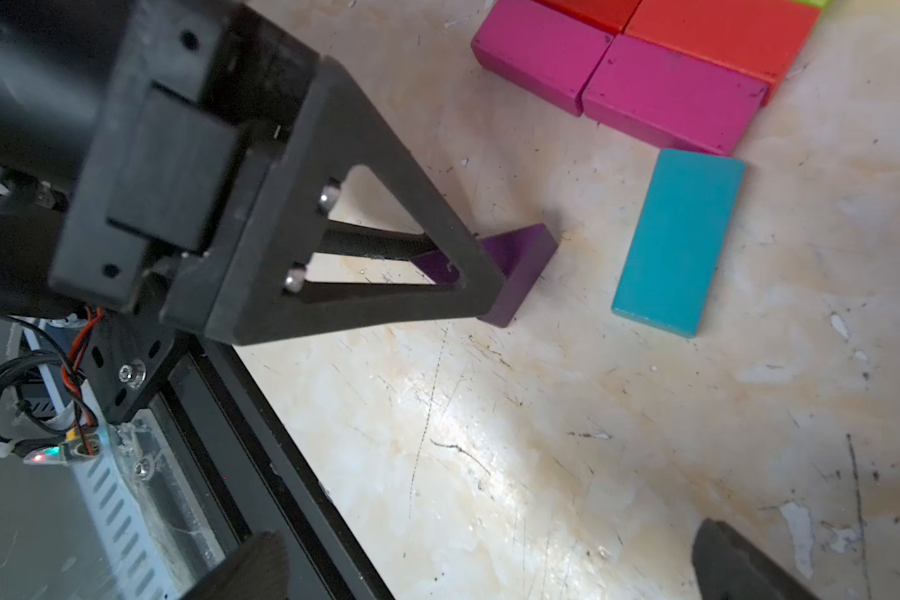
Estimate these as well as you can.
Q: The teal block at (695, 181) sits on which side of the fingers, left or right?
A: right
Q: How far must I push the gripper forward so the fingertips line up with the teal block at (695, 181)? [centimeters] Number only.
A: 9.6
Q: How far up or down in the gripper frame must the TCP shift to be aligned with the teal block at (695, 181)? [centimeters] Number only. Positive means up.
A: 5.7
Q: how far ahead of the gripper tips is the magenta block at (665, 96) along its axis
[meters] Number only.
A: 0.118
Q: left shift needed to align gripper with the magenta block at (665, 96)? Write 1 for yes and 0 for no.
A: 0
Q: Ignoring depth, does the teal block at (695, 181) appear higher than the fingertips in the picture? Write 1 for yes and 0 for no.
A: 1
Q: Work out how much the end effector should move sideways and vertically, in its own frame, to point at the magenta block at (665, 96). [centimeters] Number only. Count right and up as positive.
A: [6.7, 8.2]
